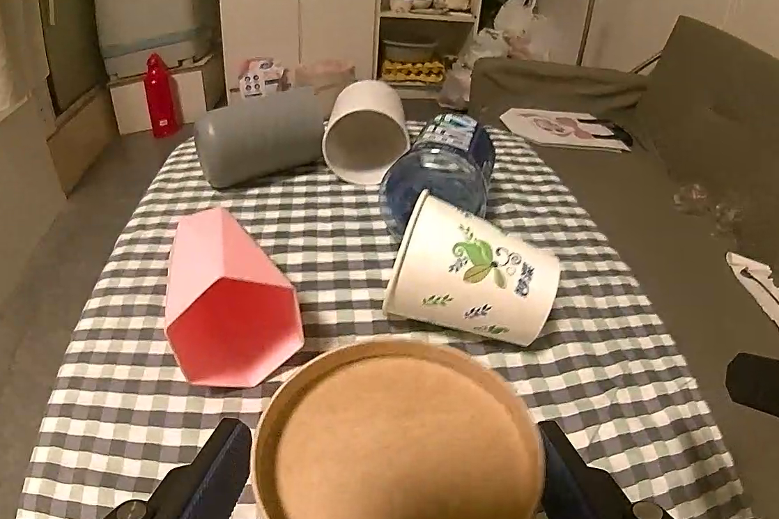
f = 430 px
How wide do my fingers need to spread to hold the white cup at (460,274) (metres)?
0.055
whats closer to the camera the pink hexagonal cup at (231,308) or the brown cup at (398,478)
brown cup
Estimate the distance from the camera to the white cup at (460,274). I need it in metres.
0.202
